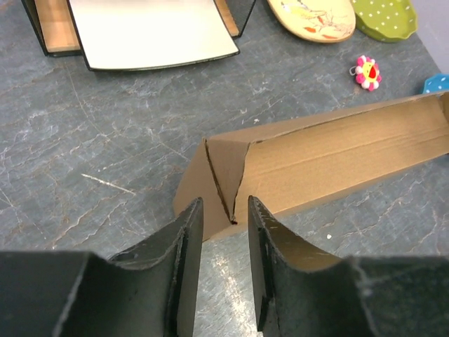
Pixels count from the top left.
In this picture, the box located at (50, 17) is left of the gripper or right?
left

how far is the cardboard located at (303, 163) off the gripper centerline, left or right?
right by 5.6 centimetres

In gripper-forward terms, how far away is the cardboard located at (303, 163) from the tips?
4.9 centimetres

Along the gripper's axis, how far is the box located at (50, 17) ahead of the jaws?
31.4 centimetres

